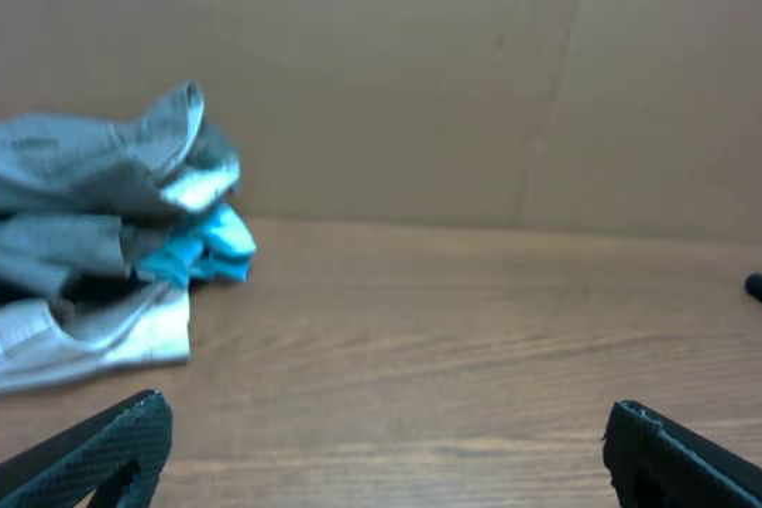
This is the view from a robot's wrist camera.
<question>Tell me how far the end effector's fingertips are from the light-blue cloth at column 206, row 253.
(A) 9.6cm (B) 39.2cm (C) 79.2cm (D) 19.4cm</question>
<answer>(B)</answer>
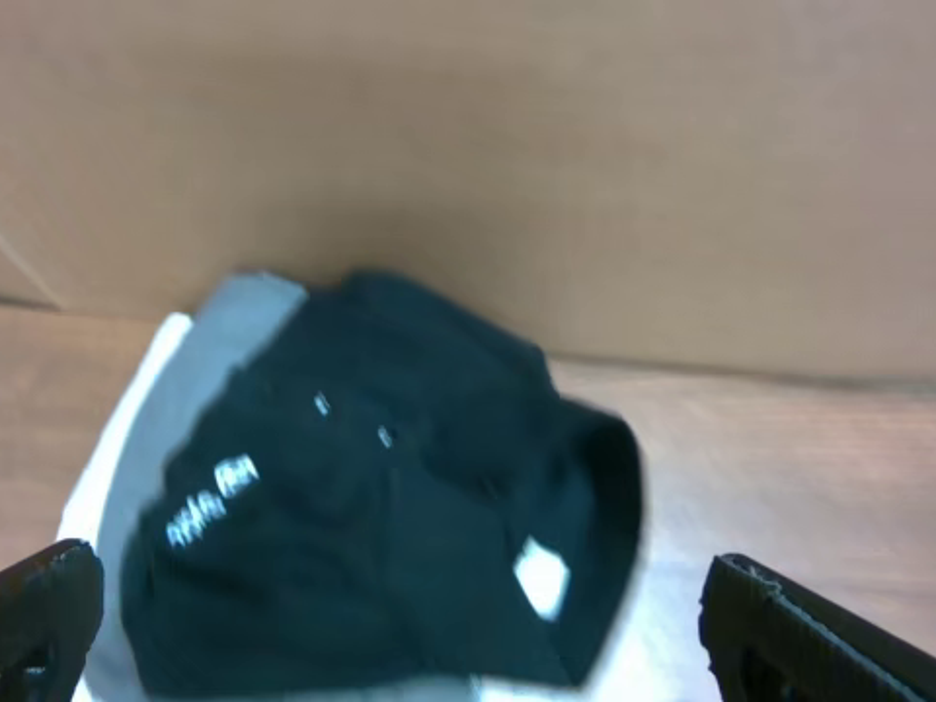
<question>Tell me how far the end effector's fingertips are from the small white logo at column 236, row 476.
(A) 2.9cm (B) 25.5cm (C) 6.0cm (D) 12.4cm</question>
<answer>(B)</answer>
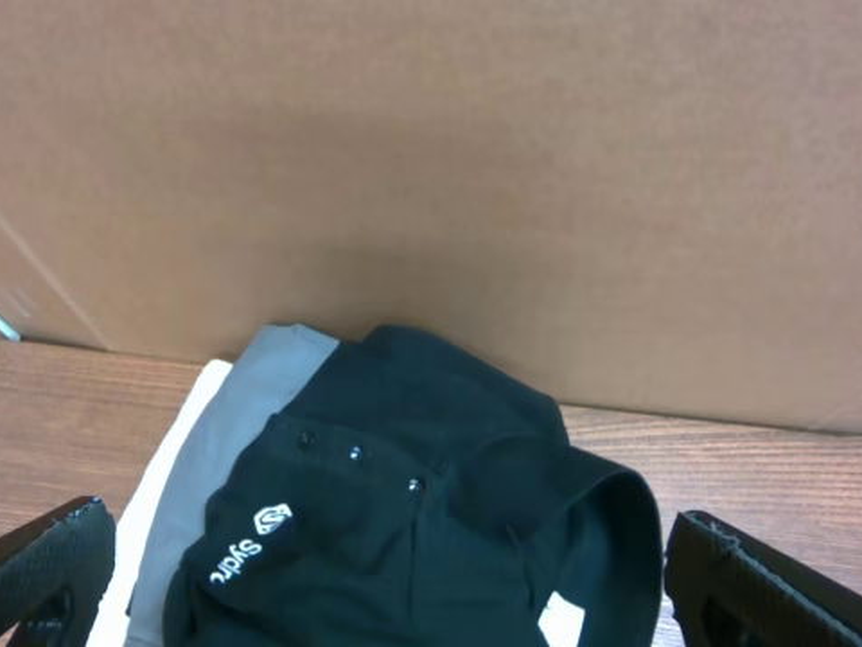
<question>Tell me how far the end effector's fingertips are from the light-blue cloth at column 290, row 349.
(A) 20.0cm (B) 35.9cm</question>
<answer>(B)</answer>
